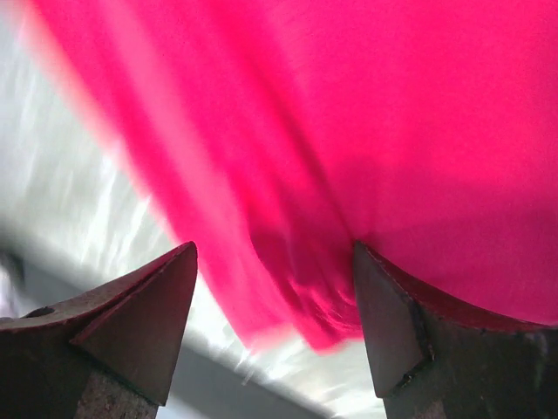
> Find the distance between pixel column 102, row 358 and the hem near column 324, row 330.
About 129 mm.
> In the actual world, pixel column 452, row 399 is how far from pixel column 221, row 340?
About 208 mm.
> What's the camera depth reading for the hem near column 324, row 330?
About 182 mm.
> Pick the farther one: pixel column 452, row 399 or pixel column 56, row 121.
Pixel column 56, row 121.
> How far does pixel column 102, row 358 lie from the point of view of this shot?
About 73 mm.
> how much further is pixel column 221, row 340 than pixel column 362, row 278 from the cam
About 119 mm.
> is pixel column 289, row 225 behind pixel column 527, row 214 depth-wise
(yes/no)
Yes.
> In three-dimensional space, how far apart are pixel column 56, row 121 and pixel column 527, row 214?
About 250 mm.
